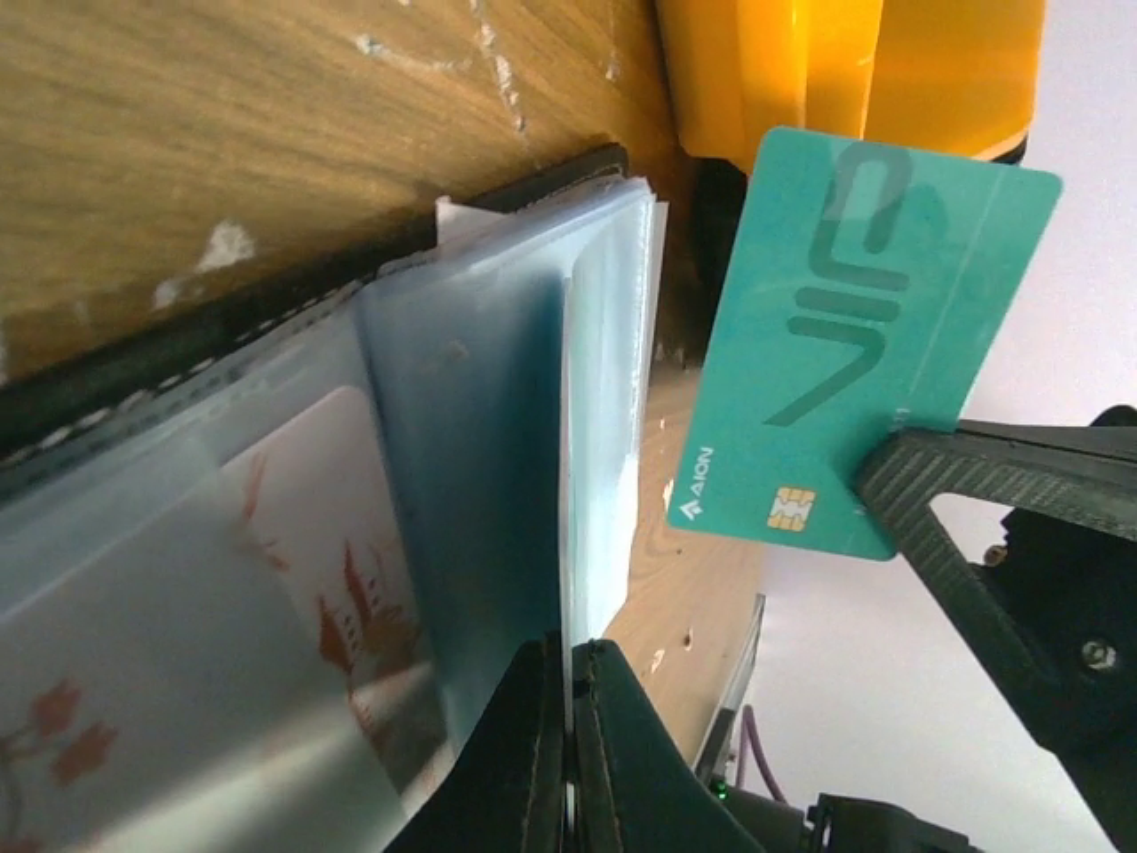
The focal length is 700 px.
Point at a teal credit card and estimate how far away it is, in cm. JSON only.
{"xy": [882, 256], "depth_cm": 12.8}
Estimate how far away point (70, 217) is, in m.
0.048
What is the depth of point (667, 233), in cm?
18.4
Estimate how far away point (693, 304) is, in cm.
22.6
